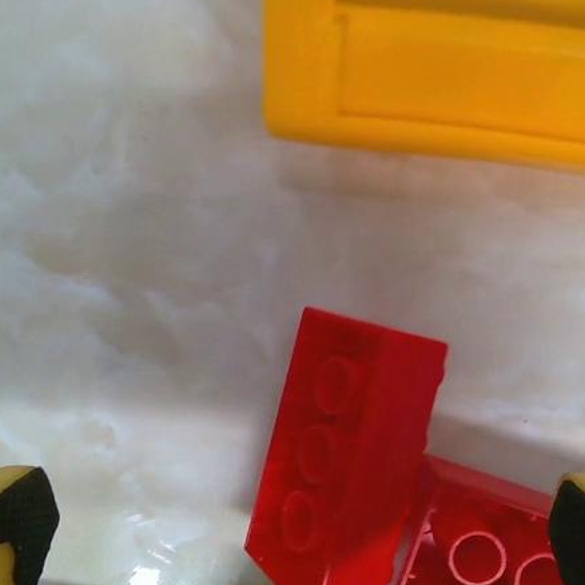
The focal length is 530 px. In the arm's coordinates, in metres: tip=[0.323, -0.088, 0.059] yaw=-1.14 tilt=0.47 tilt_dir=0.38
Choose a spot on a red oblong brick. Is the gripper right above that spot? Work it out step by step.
Red oblong brick: pixel (345, 448)
Going straight down, the gripper lands at: (296, 455)
Offset right in the image ≈ 0.011 m
Offset up in the image ≈ 0.004 m
Image right, in the arm's axes = (cos(yaw), sin(yaw)) = (cos(-1.14), sin(-1.14)) = (0.418, -0.909)
Image up, in the arm's axes = (-sin(yaw), cos(yaw)) = (0.909, 0.418)
Move = offset right × image right + offset up × image up = 0.011 × (0.418, -0.909) + 0.004 × (0.909, 0.418) = (0.008, -0.008) m
New position = tip + move = (0.323, -0.088) + (0.008, -0.008) = (0.331, -0.096) m
Distance to move = √(0.008² + (-0.008)²) = 0.011 m
Lined up (within 0.02 m)? 0.011 < 0.02, so yes
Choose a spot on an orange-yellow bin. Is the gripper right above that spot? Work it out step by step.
Orange-yellow bin: pixel (478, 74)
Going straight down, the gripper lands at: (296, 455)
Offset right in the image ≈ 0.034 m
Offset up in the image ≈ 0.079 m
Image right, in the arm's axes = (cos(yaw), sin(yaw)) = (cos(-1.14), sin(-1.14)) = (0.418, -0.909)
Image up, in the arm's axes = (-sin(yaw), cos(yaw)) = (0.909, 0.418)
Move = offset right × image right + offset up × image up = 0.034 × (0.418, -0.909) + 0.079 × (0.909, 0.418) = (0.086, 0.002) m
New position = tip + move = (0.323, -0.088) + (0.086, 0.002) = (0.409, -0.086) m
Distance to move = √(0.086² + 0.002²) = 0.086 m
Lined up (within 0.02 m)? 0.086 ≥ 0.02, so no
